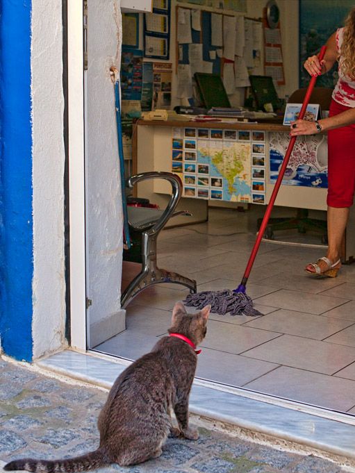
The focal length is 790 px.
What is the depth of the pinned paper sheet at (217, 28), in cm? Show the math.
Edges: (216, 13), (216, 47)
Actual size ≈ 31.8 cm
Apparent size = 47 - 13 = 34 px
Depth = focal length · actual size / apparent size = 790 · 31.8 / 34 = 738.9 cm
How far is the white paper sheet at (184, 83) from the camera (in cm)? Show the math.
Edges: (184, 64), (184, 98)
Actual size ≈ 30.7 cm
Apparent size = 98 - 64 = 34 px
Depth = focal length · actual size / apparent size = 790 · 30.7 / 34 = 713.3 cm
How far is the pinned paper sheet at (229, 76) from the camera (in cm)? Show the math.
Edges: (227, 62), (230, 95)
Actual size ≈ 32.9 cm
Apparent size = √((230 - 227)² + (95 - 62)²) = 33 px
Depth = focal length · actual size / apparent size = 790 · 32.9 / 33 = 787.6 cm
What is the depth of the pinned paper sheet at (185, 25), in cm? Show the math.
Edges: (182, 7), (184, 43)
Actual size ≈ 32.6 cm
Apparent size = √((184 - 182)² + (43 - 7)²) = 36 px
Depth = focal length · actual size / apparent size = 790 · 32.6 / 36 = 715.4 cm
